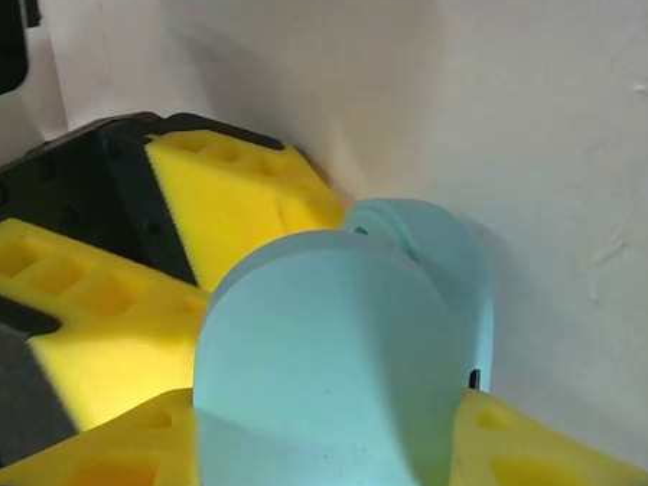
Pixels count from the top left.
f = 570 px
<question>When you look at this photo, can you tell me which of the two, the surface at <61, 188> or the surface at <318, 317>, is positioned farther away from the camera that took it?</question>
<answer>the surface at <61, 188></answer>
<question>Give me the depth of the lid @ <322, 397>. Report lengths in cm.</question>
<answer>7.8 cm</answer>
<question>I need to know which is nearer the camera, the surface at <142, 395> or the surface at <368, 127>.</question>
<answer>the surface at <142, 395></answer>
<question>how far away is the surface at <243, 297> from the camera in this shot
Report lengths in cm.</question>
<answer>7.8 cm</answer>
